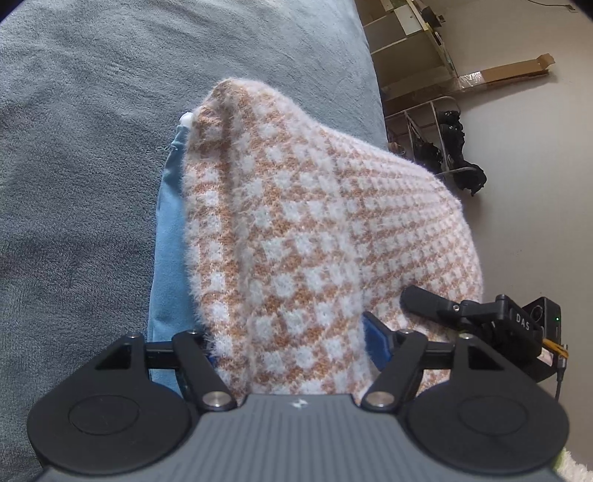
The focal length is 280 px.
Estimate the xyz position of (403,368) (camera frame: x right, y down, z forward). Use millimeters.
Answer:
(32, 35, 76)

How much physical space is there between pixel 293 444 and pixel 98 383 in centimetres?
5.4

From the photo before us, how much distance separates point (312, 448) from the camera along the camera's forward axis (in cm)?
4.7

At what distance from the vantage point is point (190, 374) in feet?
0.24

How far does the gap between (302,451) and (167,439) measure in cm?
2.9

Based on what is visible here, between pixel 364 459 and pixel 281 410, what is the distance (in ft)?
0.08

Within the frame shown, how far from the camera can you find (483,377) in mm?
60

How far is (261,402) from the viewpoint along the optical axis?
2.50 inches

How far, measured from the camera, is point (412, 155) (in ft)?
4.30

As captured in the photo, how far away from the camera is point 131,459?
0.04 metres

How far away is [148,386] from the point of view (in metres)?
0.06

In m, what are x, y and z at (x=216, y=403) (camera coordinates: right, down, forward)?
(-0.021, 0.038, 0.061)

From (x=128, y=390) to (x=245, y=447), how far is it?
34 millimetres

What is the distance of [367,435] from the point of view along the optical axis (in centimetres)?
5.0

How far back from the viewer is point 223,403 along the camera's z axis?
0.203 ft

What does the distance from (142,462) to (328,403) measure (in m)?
0.05

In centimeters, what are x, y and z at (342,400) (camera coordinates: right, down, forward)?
(1.1, 3.7, 6.4)

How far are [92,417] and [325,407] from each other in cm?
5.9
